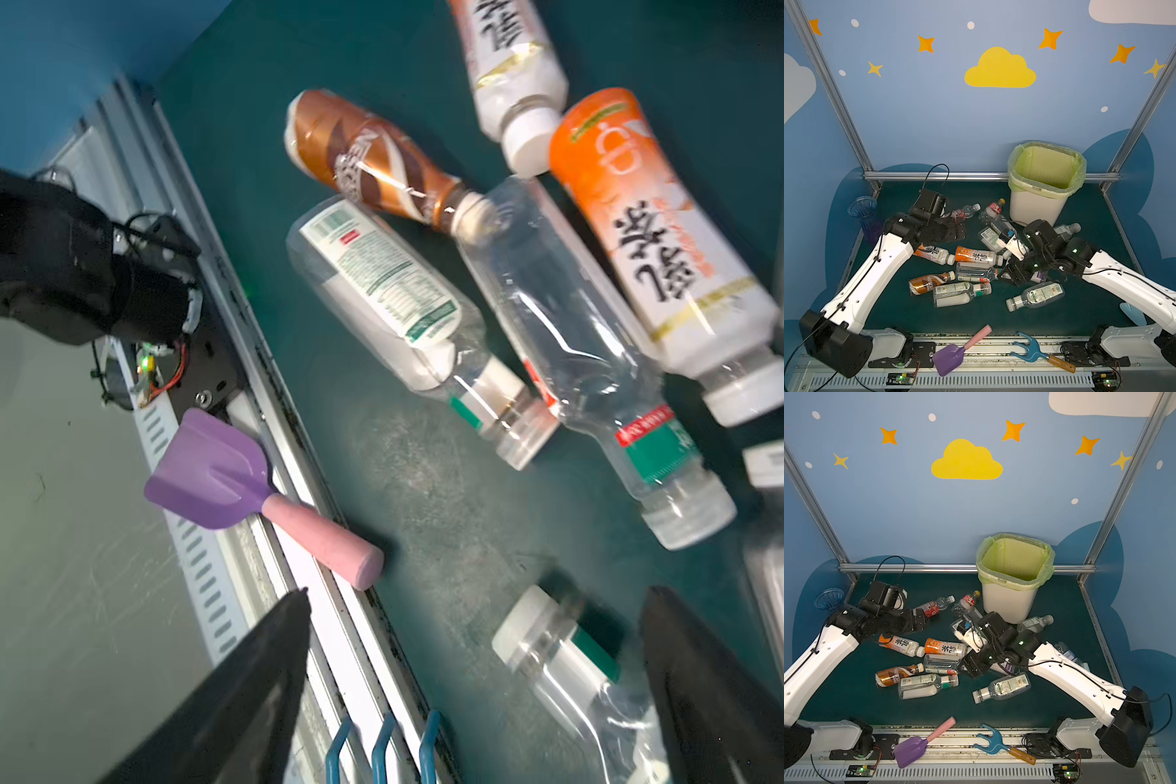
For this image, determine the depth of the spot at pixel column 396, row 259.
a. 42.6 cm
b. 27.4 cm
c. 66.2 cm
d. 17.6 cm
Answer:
b
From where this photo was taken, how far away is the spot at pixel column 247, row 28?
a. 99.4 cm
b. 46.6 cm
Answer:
b
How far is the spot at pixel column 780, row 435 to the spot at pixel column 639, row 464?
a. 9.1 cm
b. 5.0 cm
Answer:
a
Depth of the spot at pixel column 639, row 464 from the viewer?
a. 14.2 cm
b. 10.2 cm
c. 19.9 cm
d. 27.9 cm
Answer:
c
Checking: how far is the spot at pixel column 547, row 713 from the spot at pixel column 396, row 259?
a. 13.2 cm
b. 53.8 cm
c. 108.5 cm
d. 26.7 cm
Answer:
d
